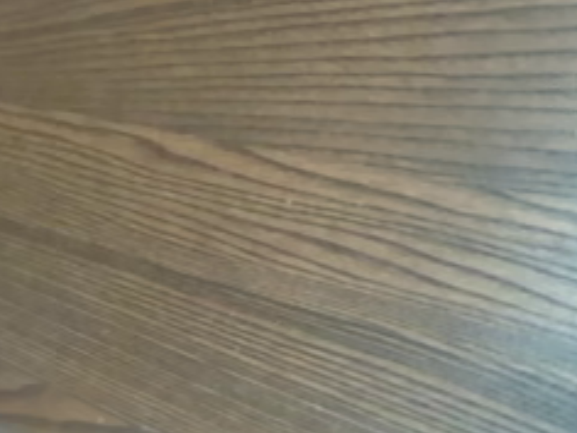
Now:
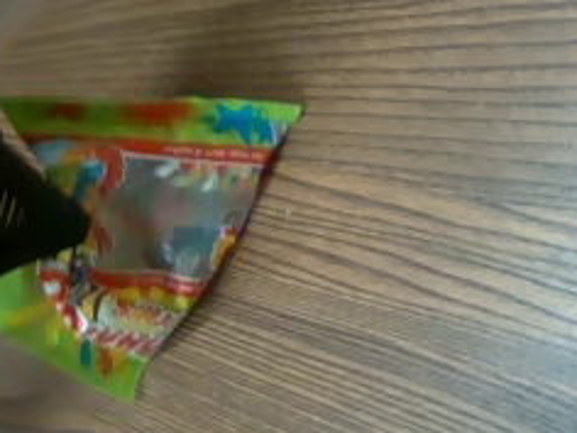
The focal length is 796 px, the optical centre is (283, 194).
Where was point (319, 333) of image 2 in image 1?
[320, 323]
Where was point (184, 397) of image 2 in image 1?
[186, 388]
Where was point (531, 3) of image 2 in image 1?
out of view
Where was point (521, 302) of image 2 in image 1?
[524, 289]
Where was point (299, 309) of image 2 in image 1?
[301, 299]
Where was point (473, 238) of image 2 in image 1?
[474, 226]
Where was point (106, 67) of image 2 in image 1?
[105, 58]
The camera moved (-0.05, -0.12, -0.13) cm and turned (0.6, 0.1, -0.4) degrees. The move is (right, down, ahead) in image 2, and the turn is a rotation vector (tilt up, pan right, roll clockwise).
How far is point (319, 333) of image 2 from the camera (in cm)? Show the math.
Same point in image 1: (320, 323)
Lens distortion: small
Without the rotation = (320, 323) rotated by (-0.6, -0.1, 0.4) degrees = (318, 332)
Disparity in x = 318 − 319 = -1 px, too small to triangulate
Estimated depth ≈ 38.4 cm
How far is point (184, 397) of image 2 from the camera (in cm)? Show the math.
Same point in image 1: (186, 388)
Lens distortion: small
Without the rotation = (186, 388) rotated by (-0.6, -0.1, 0.4) degrees = (183, 396)
Disparity in x = 183 − 184 = -1 px, too small to triangulate
Estimated depth ≈ 42.3 cm
